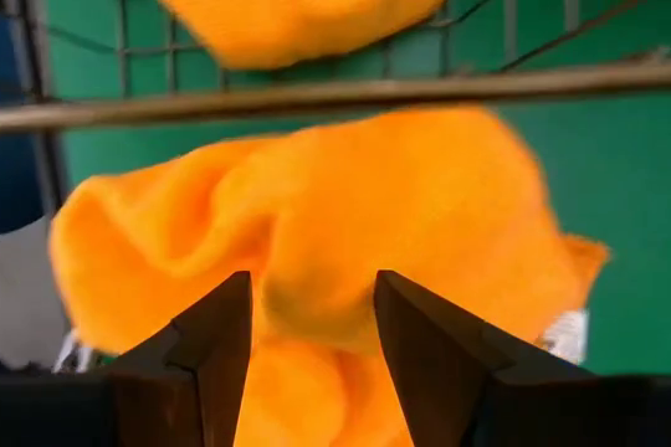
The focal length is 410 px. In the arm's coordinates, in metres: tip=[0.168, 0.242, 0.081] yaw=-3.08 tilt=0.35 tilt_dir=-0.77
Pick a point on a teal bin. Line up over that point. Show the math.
Teal bin: pixel (600, 140)
Where the gripper would land: (319, 289)
Gap right in the image ~ 0.106 m
Gap up in the image ~ 0.049 m
Image right, in the arm's axes = (cos(yaw), sin(yaw)) = (cos(-3.08), sin(-3.08)) = (-0.998, -0.062)
Image up, in the arm's axes = (-sin(yaw), cos(yaw)) = (0.062, -0.998)
Move = gap right * image right + gap up * image up = 0.106 * (-0.998, -0.062) + 0.049 * (0.062, -0.998) = (-0.103, -0.055) m
Target = tip + move = (0.168, 0.242) + (-0.103, -0.055) = (0.065, 0.187) m
Distance to move = sqrt((-0.103)**2 + (-0.055)**2) = 0.117 m
Lined up before the move (within 0.02 m)? 0.117 >= 0.02, so no
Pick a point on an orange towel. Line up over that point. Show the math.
Orange towel: pixel (259, 32)
Where the gripper would land: (319, 289)
Gap right in the image ~ -0.030 m
Gap up in the image ~ 0.085 m
Image right, in the arm's axes = (cos(yaw), sin(yaw)) = (cos(-3.08), sin(-3.08)) = (-0.998, -0.062)
Image up, in the arm's axes = (-sin(yaw), cos(yaw)) = (0.062, -0.998)
Move = gap right * image right + gap up * image up = -0.030 * (-0.998, -0.062) + 0.085 * (0.062, -0.998) = (0.035, -0.083) m
Target = tip + move = (0.168, 0.242) + (0.035, -0.083) = (0.203, 0.159) m
Distance to move = sqrt(0.035**2 + (-0.083)**2) = 0.090 m
Lined up before the move (within 0.02 m)? 0.090 >= 0.02, so no
